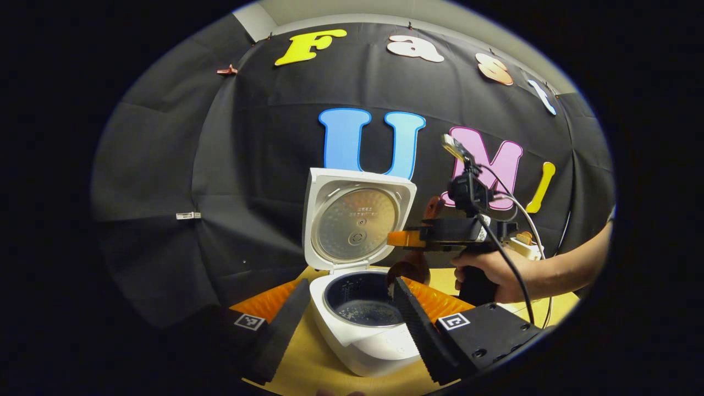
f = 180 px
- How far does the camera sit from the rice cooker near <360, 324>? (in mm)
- ~215 millimetres
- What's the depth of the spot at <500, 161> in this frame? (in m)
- ~0.447 metres
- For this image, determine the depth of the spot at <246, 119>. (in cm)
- ~50.6 centimetres
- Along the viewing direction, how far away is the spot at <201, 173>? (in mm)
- ~480 millimetres
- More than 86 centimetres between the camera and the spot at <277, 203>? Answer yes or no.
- no
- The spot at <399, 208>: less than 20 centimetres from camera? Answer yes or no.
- no
